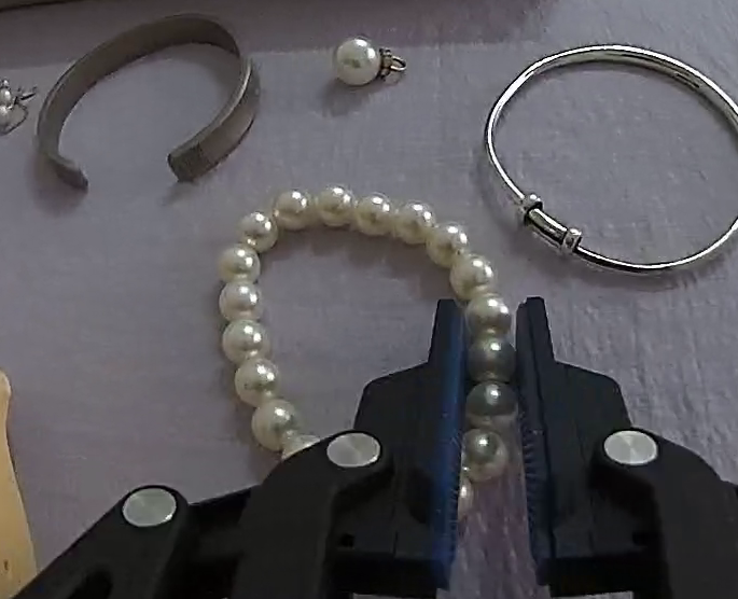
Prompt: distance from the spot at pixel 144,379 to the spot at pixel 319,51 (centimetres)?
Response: 10.6

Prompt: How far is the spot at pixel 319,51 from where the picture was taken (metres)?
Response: 0.185

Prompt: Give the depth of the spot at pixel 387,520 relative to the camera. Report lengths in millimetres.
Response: 78

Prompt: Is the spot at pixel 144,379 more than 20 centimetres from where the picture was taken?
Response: no

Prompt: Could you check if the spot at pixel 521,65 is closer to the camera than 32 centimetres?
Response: yes

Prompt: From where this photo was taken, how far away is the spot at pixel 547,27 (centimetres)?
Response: 17.9

